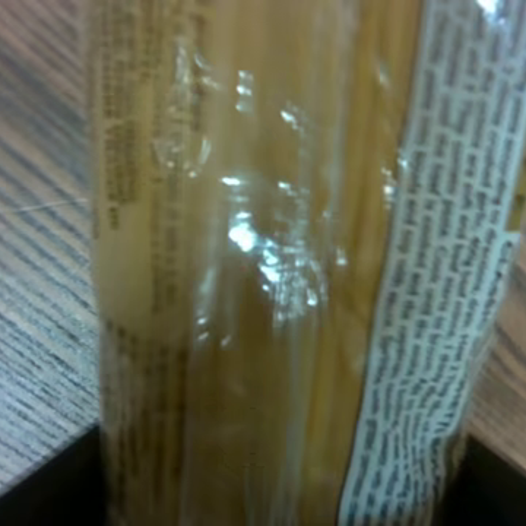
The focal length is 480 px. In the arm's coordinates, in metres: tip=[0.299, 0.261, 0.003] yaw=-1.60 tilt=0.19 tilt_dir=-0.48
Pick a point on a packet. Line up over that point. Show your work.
Packet: at (323, 129)
Going straight down, the gripper lands at: (281, 434)
Error right in the image: about 0.007 m
Error up in the image: about 0.059 m
Image right, in the arm's axes = (cos(yaw), sin(yaw)) = (cos(-1.60), sin(-1.60)) = (-0.029, -1.000)
Image up, in the arm's axes = (-sin(yaw), cos(yaw)) = (1.000, -0.029)
Move = error right * image right + error up * image up = 0.007 * (-0.029, -1.000) + 0.059 * (1.000, -0.029) = (0.059, -0.009) m
Target = tip + move = (0.299, 0.261) + (0.059, -0.009) = (0.358, 0.252) m
Distance to move = sqrt(0.059^2 + (-0.009)^2) = 0.060 m
Lined up already (within 0.02 m)? 0.060 >= 0.02, so no
